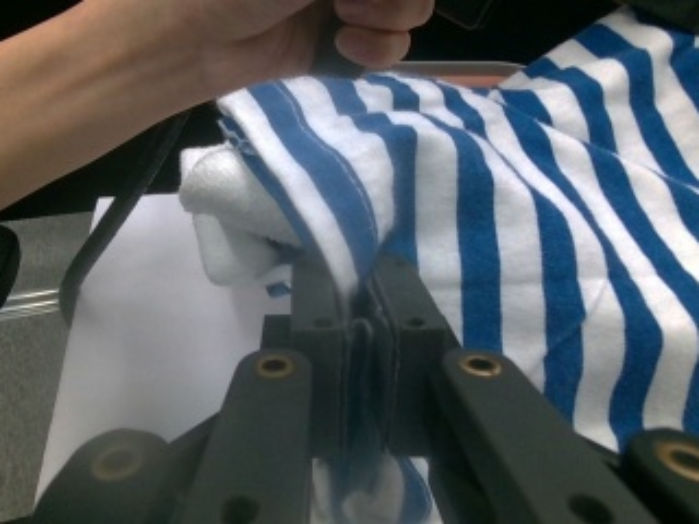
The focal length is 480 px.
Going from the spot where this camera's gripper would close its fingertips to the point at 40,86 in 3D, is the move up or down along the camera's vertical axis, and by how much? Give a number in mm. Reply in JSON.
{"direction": "up", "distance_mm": 86}

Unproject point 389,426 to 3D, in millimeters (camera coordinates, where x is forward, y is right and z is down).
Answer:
(83, 7, 29)

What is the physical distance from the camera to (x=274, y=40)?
191 mm

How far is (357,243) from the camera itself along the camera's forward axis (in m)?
0.10

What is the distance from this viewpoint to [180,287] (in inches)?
11.84

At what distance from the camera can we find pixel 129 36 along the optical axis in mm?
188

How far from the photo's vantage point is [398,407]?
8.2 centimetres

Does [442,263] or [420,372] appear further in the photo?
[442,263]

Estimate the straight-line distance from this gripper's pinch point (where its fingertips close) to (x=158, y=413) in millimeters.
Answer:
166

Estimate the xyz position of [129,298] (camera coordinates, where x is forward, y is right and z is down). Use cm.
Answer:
(28.8, -13.9, 2.3)

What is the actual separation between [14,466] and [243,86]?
1.00 meters

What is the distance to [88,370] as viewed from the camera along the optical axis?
245mm

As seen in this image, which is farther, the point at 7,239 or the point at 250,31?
the point at 7,239

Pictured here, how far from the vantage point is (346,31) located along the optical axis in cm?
19.2

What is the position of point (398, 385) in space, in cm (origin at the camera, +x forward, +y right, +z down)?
(8.1, 0.8, 2.1)

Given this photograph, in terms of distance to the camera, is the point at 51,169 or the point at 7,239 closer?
the point at 51,169

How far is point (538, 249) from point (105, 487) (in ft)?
0.39

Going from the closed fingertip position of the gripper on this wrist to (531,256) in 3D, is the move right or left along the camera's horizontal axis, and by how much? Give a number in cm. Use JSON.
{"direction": "right", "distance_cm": 5.1}

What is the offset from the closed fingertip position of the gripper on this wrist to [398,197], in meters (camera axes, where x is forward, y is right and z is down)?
(0.011, 0.014, -0.025)

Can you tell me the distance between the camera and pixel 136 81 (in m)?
0.20

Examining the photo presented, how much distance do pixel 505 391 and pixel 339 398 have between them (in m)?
0.03

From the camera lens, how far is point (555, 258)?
0.13 meters

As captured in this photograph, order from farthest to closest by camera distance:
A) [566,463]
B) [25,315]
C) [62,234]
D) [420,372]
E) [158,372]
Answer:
[62,234]
[25,315]
[158,372]
[420,372]
[566,463]

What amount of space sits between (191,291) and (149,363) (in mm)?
59

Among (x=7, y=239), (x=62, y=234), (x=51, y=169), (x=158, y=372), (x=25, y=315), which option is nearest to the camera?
(x=51, y=169)

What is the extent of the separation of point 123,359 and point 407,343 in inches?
8.78

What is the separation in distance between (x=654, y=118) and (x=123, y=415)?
0.26 m
